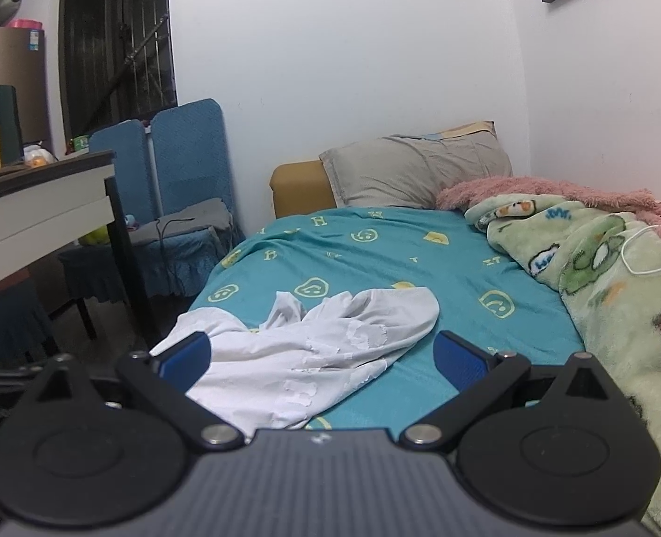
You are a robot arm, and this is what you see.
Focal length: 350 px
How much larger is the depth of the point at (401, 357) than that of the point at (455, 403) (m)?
It's 0.425 meters farther away.
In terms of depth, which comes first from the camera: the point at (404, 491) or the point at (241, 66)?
The point at (404, 491), it seems.
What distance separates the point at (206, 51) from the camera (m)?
Maybe 1.302 meters.
